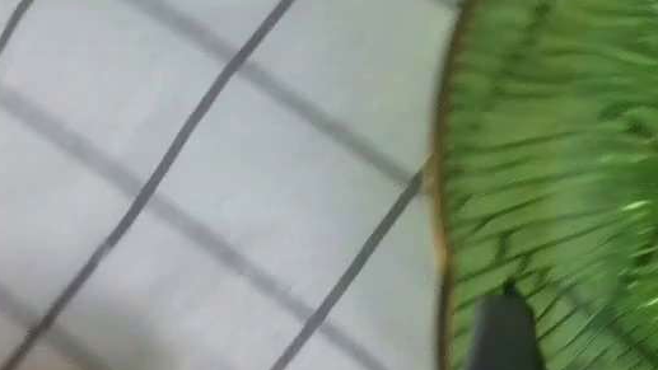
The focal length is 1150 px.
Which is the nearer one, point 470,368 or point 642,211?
point 470,368

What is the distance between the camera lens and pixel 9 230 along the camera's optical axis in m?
0.28

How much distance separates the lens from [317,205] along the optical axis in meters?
0.26

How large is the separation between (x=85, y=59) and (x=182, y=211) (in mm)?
44

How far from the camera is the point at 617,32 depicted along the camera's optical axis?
245 mm

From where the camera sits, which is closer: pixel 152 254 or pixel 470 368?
pixel 470 368

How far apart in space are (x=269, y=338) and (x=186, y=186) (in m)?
0.04

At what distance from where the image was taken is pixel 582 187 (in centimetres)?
24.7

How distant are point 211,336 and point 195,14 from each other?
0.07m

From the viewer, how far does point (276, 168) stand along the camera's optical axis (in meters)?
0.27

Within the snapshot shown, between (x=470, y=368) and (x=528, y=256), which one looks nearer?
(x=470, y=368)

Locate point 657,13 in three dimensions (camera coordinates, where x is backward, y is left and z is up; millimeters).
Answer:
(-245, -71, 37)

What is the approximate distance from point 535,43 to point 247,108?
0.07 metres

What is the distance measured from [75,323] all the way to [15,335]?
0.01 meters

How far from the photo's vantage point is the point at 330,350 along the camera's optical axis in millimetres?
261

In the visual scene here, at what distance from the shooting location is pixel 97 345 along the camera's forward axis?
0.27m

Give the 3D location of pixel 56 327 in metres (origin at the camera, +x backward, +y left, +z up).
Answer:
(-0.274, 0.062, -0.033)

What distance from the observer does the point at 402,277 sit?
25.9cm

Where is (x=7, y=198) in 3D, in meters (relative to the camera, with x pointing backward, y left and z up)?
(-0.279, 0.076, -0.003)

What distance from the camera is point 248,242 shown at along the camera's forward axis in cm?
26.6

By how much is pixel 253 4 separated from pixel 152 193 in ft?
0.17
